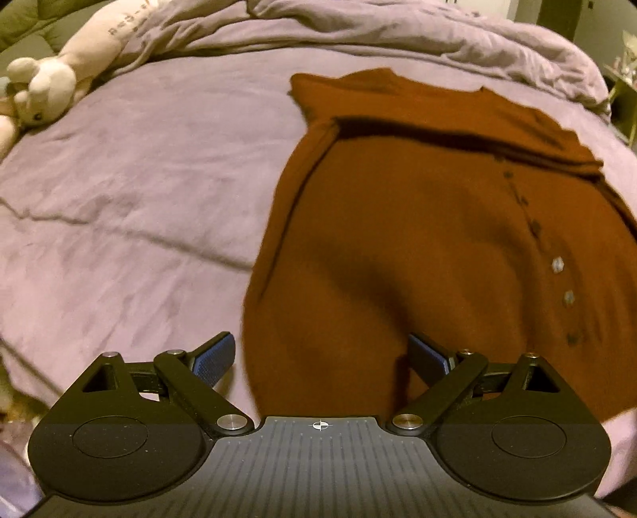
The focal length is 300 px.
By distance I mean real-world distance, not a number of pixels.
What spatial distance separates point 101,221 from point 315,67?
426mm

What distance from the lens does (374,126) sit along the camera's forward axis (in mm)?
270

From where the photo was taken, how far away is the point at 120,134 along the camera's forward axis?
1.022 feet

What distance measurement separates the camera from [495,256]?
0.189m

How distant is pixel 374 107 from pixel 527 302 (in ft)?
0.804

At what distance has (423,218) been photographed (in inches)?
8.21

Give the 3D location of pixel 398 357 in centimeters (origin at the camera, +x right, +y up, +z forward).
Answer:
(4.4, -5.2, 15.8)

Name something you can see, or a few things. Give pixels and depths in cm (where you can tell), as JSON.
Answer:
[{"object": "cream plush toy", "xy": [59, 75]}, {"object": "rust-brown buttoned garment", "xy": [418, 247], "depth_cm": 19.3}, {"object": "purple bedsheet", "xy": [131, 222], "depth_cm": 21.4}]

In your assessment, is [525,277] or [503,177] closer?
[525,277]

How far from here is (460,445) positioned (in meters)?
0.049

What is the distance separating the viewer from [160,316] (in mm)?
179

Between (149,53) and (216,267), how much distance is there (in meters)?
0.717

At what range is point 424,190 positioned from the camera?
0.225 m

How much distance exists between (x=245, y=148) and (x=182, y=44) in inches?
22.05

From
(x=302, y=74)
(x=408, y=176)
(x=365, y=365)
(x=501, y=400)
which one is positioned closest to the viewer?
(x=501, y=400)

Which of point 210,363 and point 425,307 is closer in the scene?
point 210,363

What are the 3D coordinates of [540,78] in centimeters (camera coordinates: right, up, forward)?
(57.9, 48.8, 50.2)

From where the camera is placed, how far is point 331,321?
0.171 m
